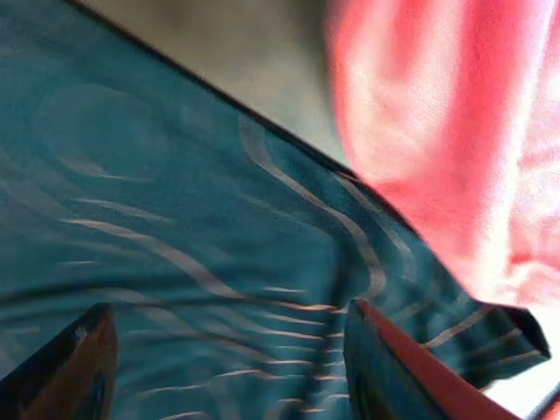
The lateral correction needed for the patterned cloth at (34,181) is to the left.
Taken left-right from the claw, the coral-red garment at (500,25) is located 8.5 cm right.
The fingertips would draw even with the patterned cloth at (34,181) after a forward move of 11.0 cm.
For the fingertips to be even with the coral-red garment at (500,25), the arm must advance 7.3 cm.
